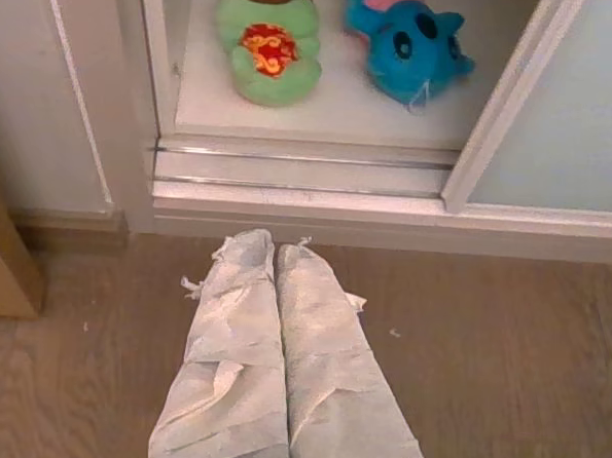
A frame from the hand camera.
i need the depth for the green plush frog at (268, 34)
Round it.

Around 78 centimetres.

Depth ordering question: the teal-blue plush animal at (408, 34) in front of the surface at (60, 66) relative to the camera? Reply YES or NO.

NO.

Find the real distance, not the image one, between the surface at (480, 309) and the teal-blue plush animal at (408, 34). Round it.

Around 32 centimetres.

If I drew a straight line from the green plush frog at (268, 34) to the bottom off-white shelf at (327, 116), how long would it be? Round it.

Around 12 centimetres.

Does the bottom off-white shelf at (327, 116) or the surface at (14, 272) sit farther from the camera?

The bottom off-white shelf at (327, 116).

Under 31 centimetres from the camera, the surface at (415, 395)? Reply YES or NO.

NO.

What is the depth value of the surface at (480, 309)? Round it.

Around 80 centimetres.

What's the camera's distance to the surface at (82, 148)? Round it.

Around 64 centimetres.

